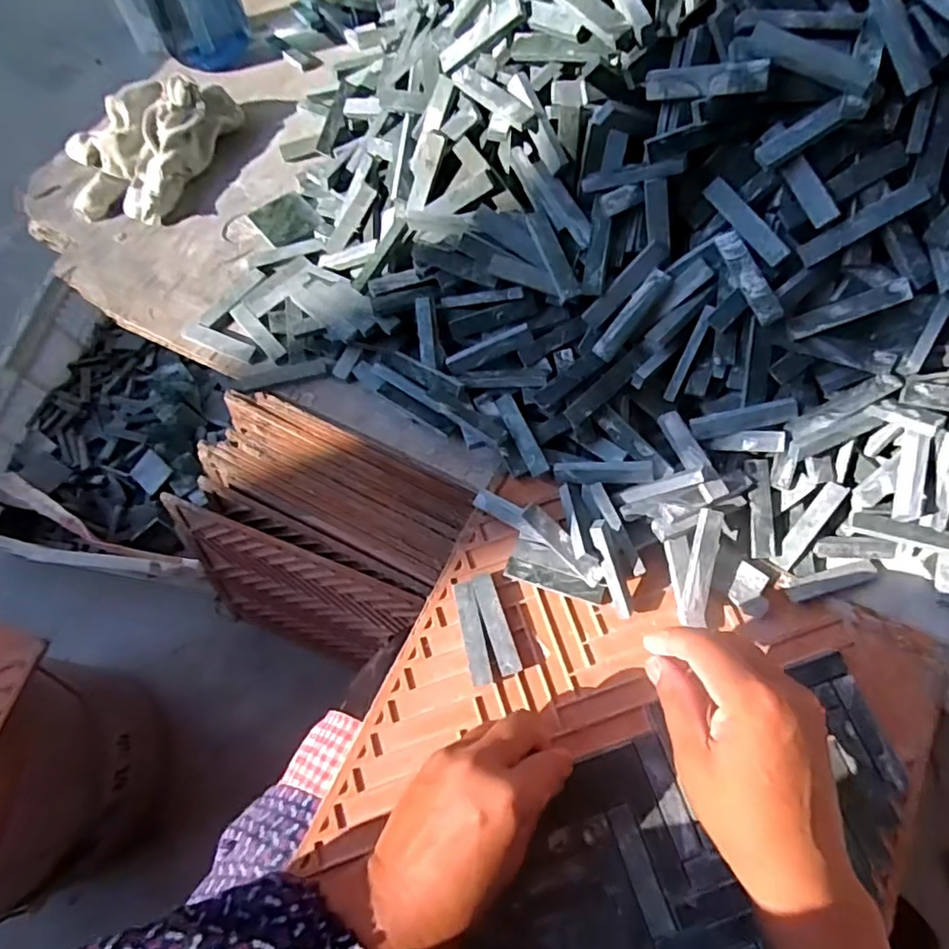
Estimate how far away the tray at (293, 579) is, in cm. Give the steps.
Opposite edges: (163, 504), (420, 609)
Actual span ≈ 31.9 cm
Apparent span = √((420 − 163)² + (609 − 504)²) = 278 px
Focal length ≈ 610 px
Depth = focal length × actual span ÷ apparent span = 610 × 31.9 ÷ 278 = 70.0 cm
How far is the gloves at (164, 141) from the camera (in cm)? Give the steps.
Opposite edges: (196, 81), (85, 219)
Actual span ≈ 14.5 cm
Apparent span = √((196 − 85)² + (219 − 81)²) = 177 px
Depth = focal length × actual span ÷ apparent span = 610 × 14.5 ÷ 177 = 50.0 cm
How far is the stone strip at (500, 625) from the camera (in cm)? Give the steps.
Opposite edges: (479, 575), (513, 675)
Actual span ≈ 6.5 cm
Apparent span = √((513 − 479)² + (675 − 575)²) = 106 px
Depth = focal length × actual span ÷ apparent span = 610 × 6.5 ÷ 106 = 37.4 cm
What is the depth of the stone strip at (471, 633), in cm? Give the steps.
Opposite edges: (462, 582), (483, 685)
Actual span ≈ 6.5 cm
Apparent span = √((483 − 462)² + (685 − 582)²) = 105 px
Depth = focal length × actual span ÷ apparent span = 610 × 6.5 ÷ 105 = 37.8 cm
